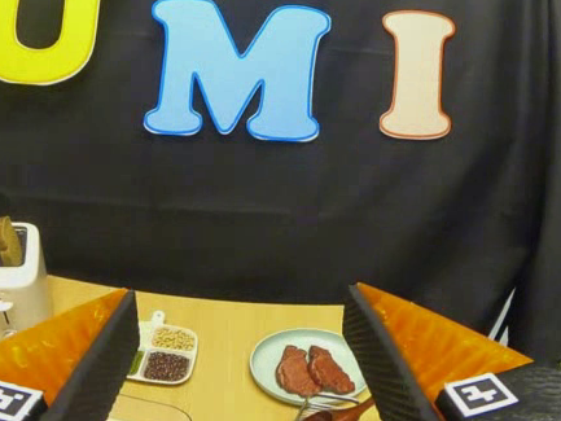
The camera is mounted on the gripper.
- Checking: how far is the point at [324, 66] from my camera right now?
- Approximately 29.5 in.
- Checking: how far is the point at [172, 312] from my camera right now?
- Approximately 29.1 in.
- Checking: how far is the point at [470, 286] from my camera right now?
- Approximately 36.2 in.
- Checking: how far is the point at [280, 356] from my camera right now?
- Approximately 25.8 in.
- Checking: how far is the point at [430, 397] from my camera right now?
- Approximately 3.4 in.
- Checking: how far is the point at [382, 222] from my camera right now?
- Approximately 35.0 in.
